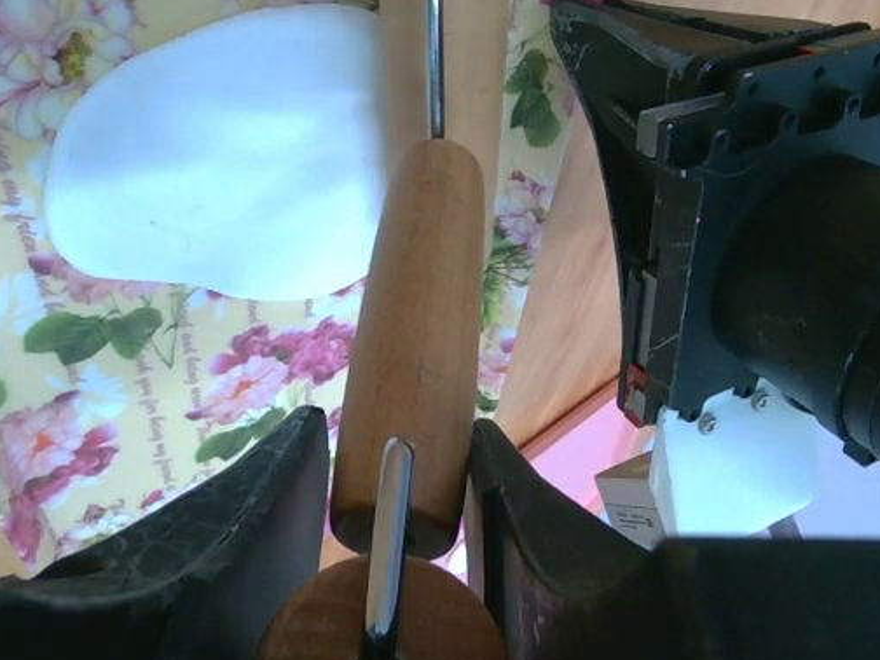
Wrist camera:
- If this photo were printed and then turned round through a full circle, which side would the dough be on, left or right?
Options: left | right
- left
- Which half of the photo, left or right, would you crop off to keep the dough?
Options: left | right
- right
